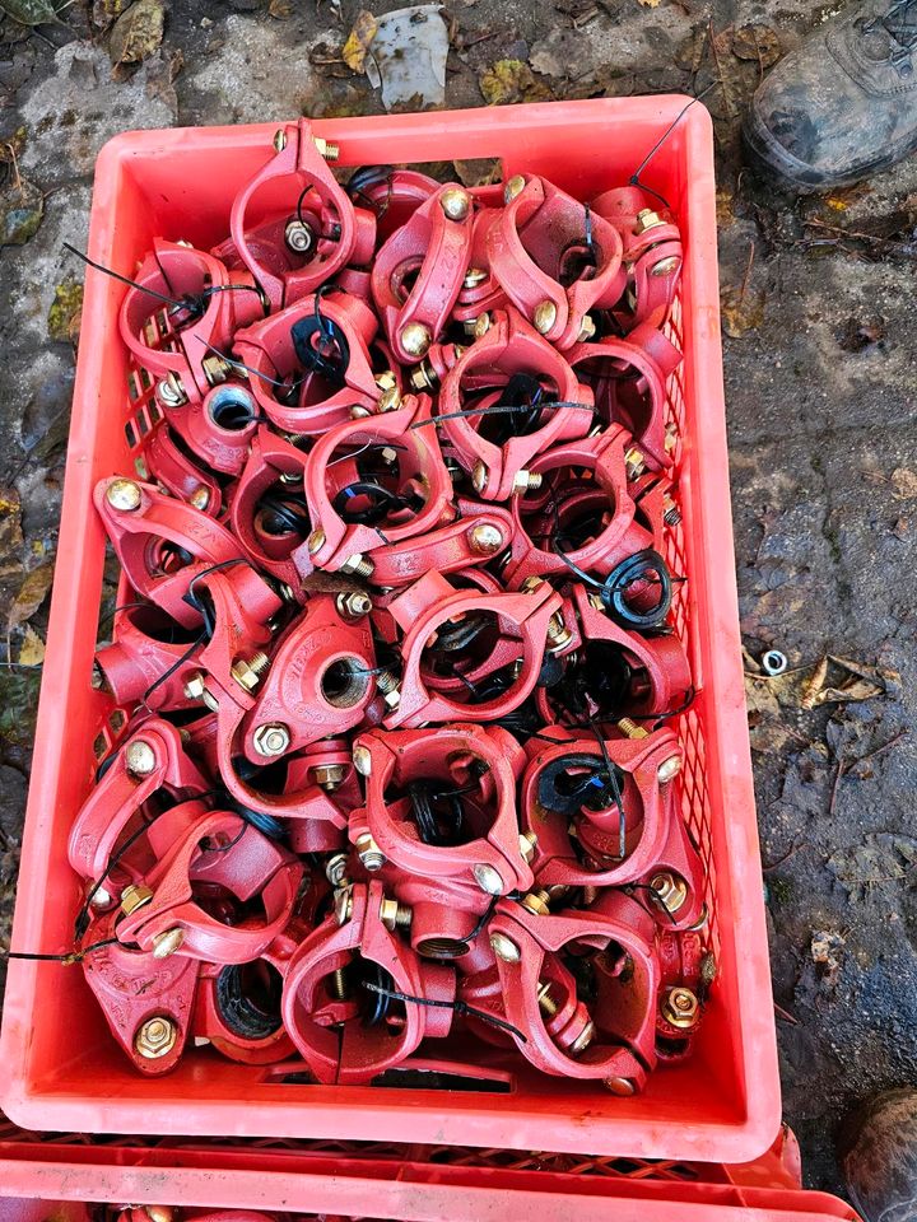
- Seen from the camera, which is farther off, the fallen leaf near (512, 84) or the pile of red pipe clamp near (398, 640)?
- Comparing how far the fallen leaf near (512, 84) and the pile of red pipe clamp near (398, 640) are from the camera, the farther is the fallen leaf.
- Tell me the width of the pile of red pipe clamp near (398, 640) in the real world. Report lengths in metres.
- The real width of the pile of red pipe clamp near (398, 640) is roughly 0.320m.
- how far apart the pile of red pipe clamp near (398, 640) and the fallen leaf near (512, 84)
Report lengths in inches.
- As the crow flies, the pile of red pipe clamp near (398, 640) to the fallen leaf near (512, 84) is 21.4in.
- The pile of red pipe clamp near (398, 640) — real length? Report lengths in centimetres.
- Along its longest axis, the pile of red pipe clamp near (398, 640) measures 50.6cm.
